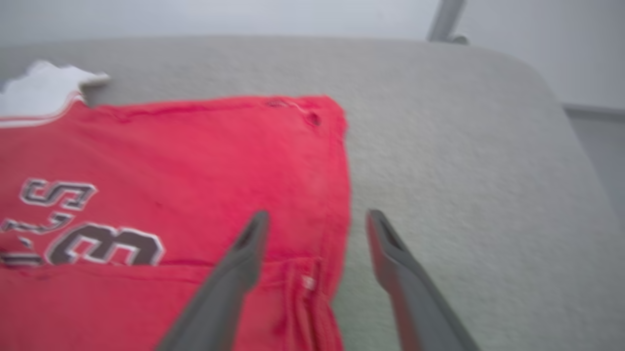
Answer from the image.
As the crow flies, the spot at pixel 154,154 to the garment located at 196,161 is 4 centimeters.
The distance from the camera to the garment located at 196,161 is 22 centimeters.
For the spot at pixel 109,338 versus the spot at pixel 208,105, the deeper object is the spot at pixel 208,105.
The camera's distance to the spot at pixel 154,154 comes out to 22 centimeters.
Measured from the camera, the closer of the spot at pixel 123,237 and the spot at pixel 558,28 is the spot at pixel 123,237.
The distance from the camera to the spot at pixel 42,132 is 24 centimeters.
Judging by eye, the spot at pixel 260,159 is 22 centimeters from the camera.
